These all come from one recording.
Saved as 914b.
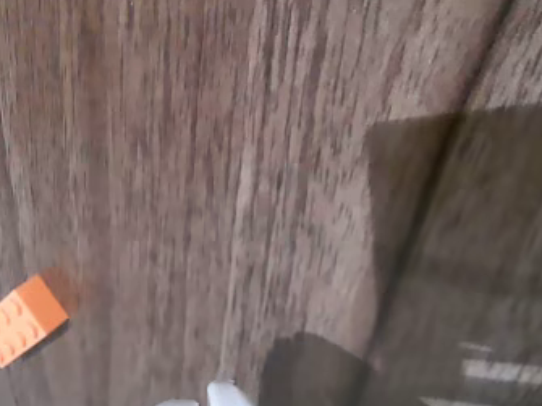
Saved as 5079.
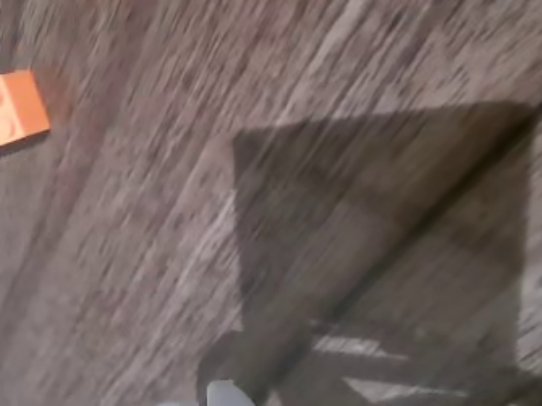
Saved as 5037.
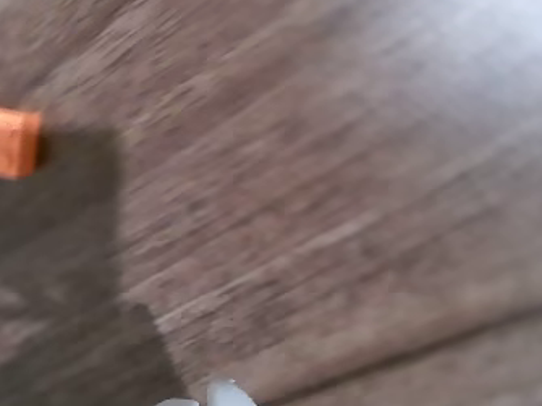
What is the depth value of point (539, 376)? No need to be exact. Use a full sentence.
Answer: The z-distance from the camera to point (539, 376) is 15 cm.
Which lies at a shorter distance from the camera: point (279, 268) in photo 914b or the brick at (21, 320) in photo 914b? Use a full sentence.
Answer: Of point (279, 268) in photo 914b and the brick at (21, 320) in photo 914b, the lower depth value goes to point (279, 268) in photo 914b.
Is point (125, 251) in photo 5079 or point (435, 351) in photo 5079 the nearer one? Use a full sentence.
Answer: Of point (435, 351) in photo 5079 and point (125, 251) in photo 5079, the one nearer the lens is point (435, 351) in photo 5079.
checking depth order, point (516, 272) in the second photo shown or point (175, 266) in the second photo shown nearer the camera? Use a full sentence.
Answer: Comparing point (516, 272) in the second photo shown with point (175, 266) in the second photo shown, the nearer to the camera is point (516, 272) in the second photo shown.
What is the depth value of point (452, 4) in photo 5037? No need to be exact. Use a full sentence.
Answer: The distance from the camera to point (452, 4) in photo 5037 is 14 cm.
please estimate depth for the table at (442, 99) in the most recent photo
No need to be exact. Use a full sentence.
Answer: The distance between the lens and the table at (442, 99) in the most recent photo is 14 cm.
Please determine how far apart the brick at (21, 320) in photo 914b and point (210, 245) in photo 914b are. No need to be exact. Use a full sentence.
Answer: The straight-line distance between the brick at (21, 320) in photo 914b and point (210, 245) in photo 914b is 7 cm.
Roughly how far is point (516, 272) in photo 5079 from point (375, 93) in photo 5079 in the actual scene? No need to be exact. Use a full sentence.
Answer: Measured point to point, point (516, 272) in photo 5079 and point (375, 93) in photo 5079 are 4 cm apart.
